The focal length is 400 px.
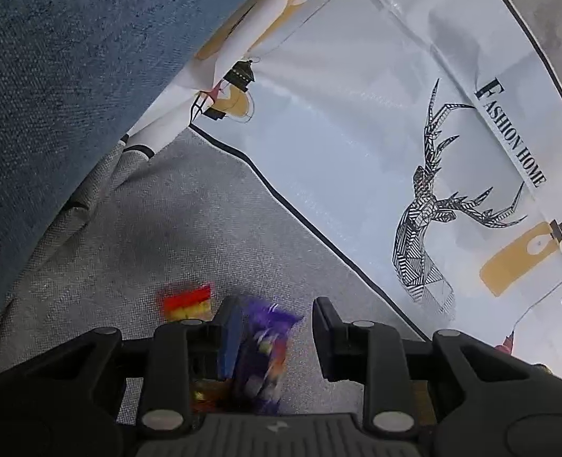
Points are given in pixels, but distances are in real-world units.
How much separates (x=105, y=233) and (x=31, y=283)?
51 millimetres

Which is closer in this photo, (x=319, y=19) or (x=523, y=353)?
(x=319, y=19)

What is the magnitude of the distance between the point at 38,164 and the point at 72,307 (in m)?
0.116

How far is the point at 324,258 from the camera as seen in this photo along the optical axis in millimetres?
292

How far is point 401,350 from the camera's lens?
87mm

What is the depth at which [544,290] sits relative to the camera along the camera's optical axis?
451 mm

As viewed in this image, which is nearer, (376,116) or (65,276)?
(65,276)

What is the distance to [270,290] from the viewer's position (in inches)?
10.06

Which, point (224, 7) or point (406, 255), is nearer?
point (224, 7)

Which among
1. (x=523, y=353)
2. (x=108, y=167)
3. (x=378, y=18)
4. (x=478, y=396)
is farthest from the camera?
(x=523, y=353)

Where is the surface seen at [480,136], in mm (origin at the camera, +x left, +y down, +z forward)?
(-202, -91, 352)

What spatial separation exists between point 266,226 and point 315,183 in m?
0.066

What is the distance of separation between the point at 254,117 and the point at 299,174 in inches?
2.21

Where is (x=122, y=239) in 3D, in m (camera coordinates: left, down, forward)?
(0.087, 0.006, 0.204)

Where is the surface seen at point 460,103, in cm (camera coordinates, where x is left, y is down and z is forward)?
(-17.4, -11.9, 33.8)

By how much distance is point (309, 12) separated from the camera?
0.297 metres

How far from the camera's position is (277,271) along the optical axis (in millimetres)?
263

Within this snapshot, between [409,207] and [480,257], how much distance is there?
128 mm

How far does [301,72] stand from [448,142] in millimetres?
165

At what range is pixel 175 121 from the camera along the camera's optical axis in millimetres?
240

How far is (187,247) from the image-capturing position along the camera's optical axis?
0.226 meters

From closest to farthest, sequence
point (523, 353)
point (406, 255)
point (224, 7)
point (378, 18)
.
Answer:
point (224, 7) → point (378, 18) → point (406, 255) → point (523, 353)

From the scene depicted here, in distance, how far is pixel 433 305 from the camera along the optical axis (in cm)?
37.3
